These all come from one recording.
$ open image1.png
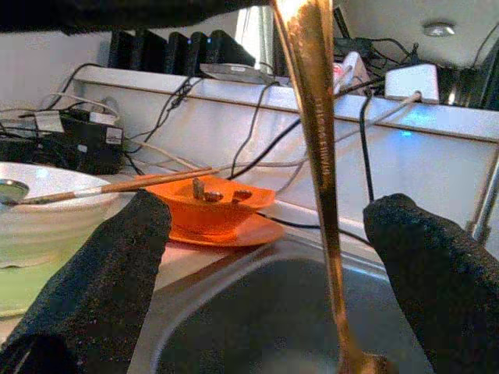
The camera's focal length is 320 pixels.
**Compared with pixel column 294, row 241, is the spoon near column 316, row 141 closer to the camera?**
yes

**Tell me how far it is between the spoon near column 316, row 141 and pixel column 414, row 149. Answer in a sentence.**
The distance separating the spoon near column 316, row 141 and pixel column 414, row 149 is roughly 451 millimeters.

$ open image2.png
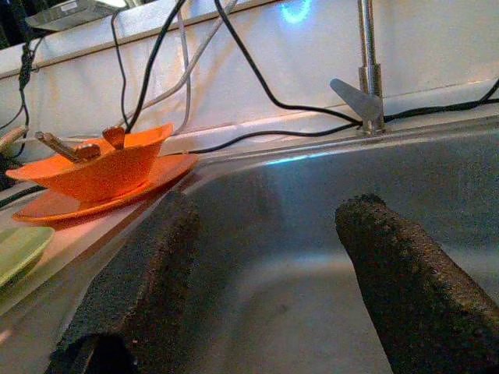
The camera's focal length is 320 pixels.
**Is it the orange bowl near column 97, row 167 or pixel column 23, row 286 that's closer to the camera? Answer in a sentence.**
The orange bowl near column 97, row 167 and pixel column 23, row 286 differ in depth, and the closer of them is pixel column 23, row 286.

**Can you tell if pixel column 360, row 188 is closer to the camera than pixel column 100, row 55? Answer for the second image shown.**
yes

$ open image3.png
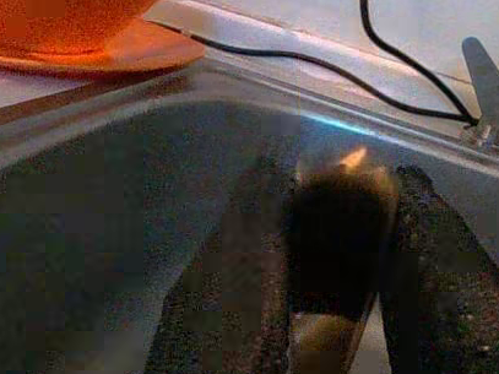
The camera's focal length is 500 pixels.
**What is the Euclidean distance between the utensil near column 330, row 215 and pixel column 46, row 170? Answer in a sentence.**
A string stretched from the utensil near column 330, row 215 to pixel column 46, row 170 would measure 198 millimeters.

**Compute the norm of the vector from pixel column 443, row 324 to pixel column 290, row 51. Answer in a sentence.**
Pixel column 443, row 324 and pixel column 290, row 51 sit about 419 millimeters from each other.

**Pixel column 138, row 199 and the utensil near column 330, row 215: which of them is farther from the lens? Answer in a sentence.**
As for pixel column 138, row 199 and the utensil near column 330, row 215, the farther away is pixel column 138, row 199.

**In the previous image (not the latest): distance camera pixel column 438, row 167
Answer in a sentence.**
By my estimate, pixel column 438, row 167 is 369 millimeters from the camera.

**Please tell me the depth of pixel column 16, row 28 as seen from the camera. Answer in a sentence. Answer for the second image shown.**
Pixel column 16, row 28 has a depth from the camera of 577 millimeters.

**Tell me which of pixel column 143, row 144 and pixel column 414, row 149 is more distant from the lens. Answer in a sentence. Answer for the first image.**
Depth comparison of pixel column 143, row 144 and pixel column 414, row 149: the farther is pixel column 143, row 144.

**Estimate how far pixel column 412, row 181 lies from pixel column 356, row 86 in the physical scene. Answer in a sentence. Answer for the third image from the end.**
The segment joining pixel column 356, row 86 and pixel column 412, row 181 has a length of 169 millimeters.

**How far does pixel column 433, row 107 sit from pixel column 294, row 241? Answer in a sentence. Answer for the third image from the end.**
The Euclidean distance from pixel column 294, row 241 to pixel column 433, row 107 measures 275 millimeters.

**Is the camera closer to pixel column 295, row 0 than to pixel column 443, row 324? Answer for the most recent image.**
no

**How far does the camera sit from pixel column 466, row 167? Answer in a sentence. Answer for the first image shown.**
By my estimate, pixel column 466, row 167 is 444 millimeters from the camera.

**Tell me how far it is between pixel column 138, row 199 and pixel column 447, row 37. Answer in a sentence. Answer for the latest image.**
Taking depth into account, pixel column 138, row 199 and pixel column 447, row 37 are 298 millimeters apart.

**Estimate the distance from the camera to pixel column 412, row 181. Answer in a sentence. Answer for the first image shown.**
Seen from the camera, pixel column 412, row 181 lies at a depth of 476 millimeters.

